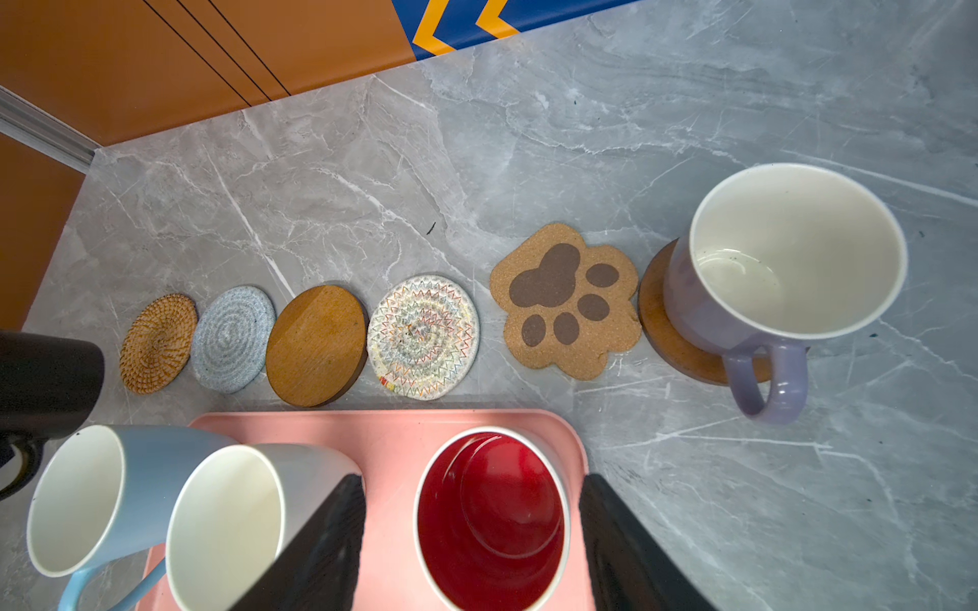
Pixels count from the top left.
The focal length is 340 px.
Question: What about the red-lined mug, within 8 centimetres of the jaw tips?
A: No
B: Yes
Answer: A: No

